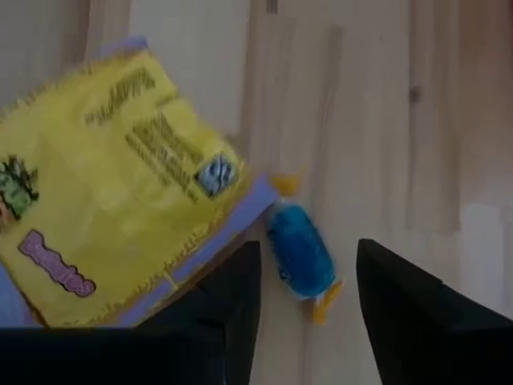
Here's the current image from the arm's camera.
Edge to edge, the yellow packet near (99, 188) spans 2.8 inches.
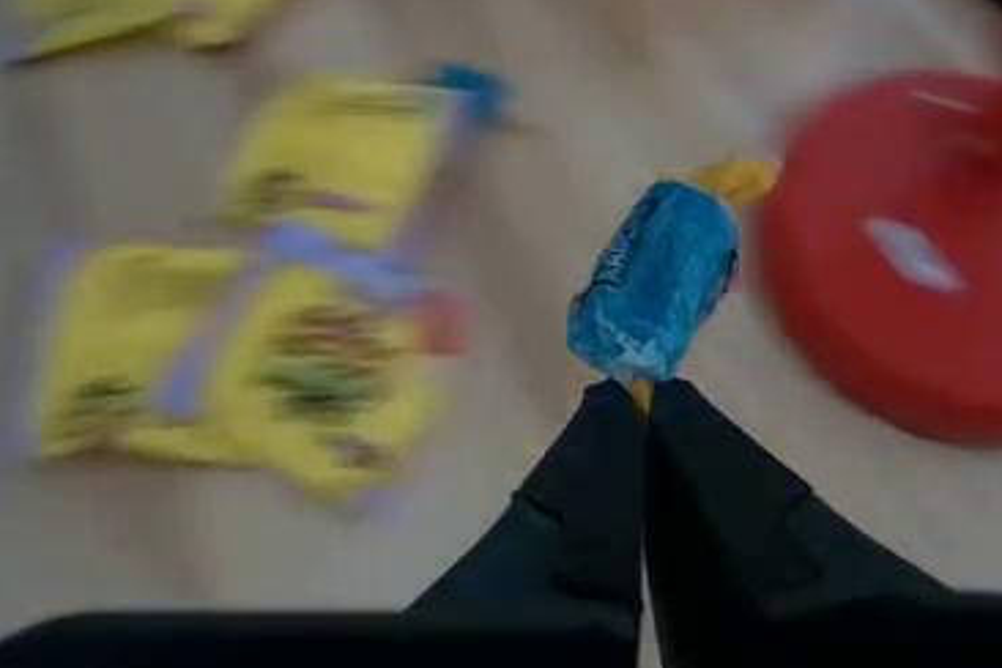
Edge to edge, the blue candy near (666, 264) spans 0.6 inches.
